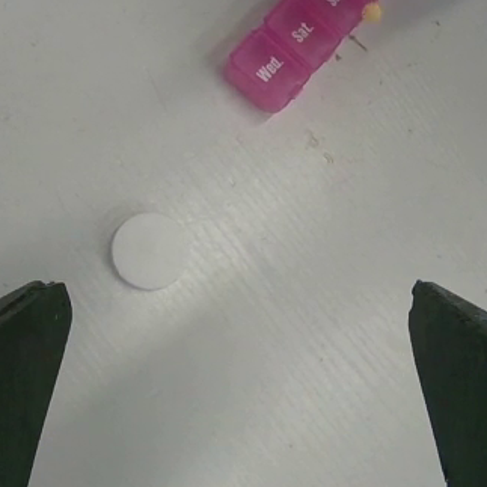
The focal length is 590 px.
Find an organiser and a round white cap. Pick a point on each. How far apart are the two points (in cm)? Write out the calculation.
Organiser: pixel (326, 6), depth ≈ 31.8 cm
Round white cap: pixel (147, 254), depth ≈ 30.1 cm
Difference across the image ≈ 16.2 cm
Depth difference = 31.8 - 30.1 = 1.7 cm
Distance = √(difference across the image² + depth difference²) = √(16.2² + 1.7²) = 16.3 cm
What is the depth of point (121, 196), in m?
0.303
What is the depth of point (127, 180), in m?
0.304
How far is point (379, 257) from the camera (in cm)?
33.2
